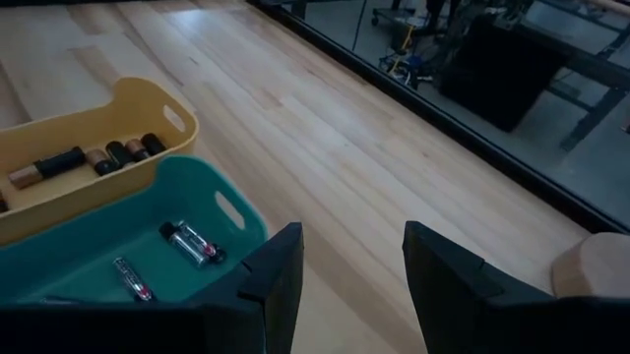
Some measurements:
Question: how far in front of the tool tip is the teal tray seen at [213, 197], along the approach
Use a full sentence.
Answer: In the gripper's forward direction, the gap from the tips to the teal tray seen at [213, 197] measures 4.2 inches.

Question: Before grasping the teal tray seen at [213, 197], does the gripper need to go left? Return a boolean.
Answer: true

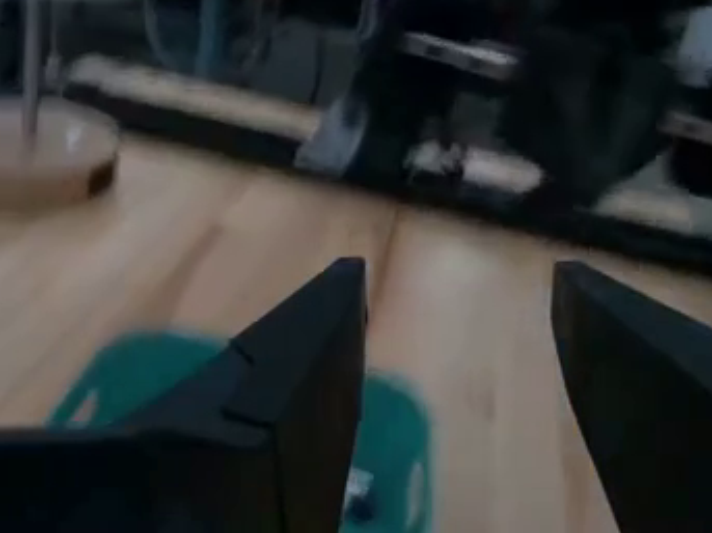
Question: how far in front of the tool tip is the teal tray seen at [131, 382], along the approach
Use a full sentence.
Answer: In the gripper's forward direction, the gap from the tips to the teal tray seen at [131, 382] measures 6.6 inches.

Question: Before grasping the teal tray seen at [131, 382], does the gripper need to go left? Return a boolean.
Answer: true

